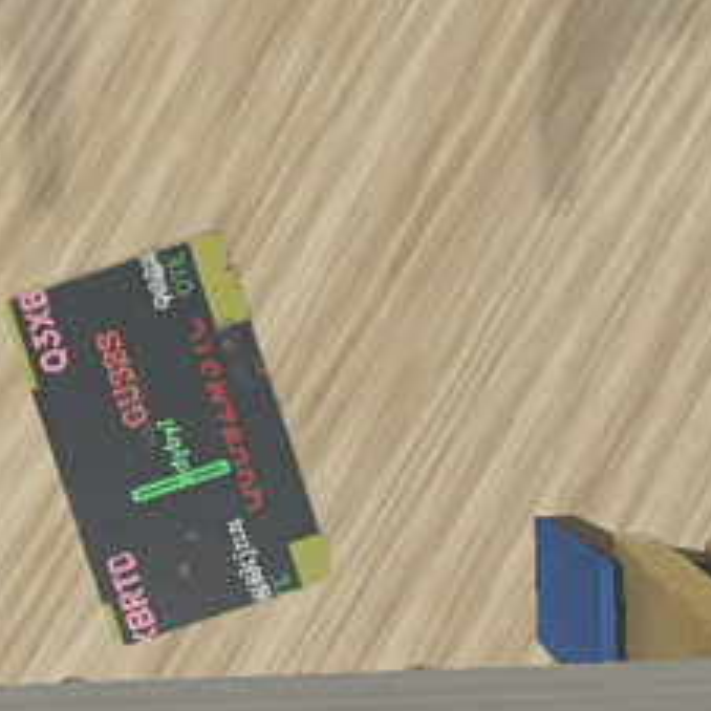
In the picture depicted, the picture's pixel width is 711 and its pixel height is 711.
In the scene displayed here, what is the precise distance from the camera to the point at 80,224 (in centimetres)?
21.0

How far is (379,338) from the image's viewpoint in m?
0.221

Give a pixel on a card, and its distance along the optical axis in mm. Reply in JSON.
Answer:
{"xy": [168, 438], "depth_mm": 216}

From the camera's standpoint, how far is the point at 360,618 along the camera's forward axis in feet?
0.743

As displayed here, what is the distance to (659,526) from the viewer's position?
0.233m

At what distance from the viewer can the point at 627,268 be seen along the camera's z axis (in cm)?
22.7
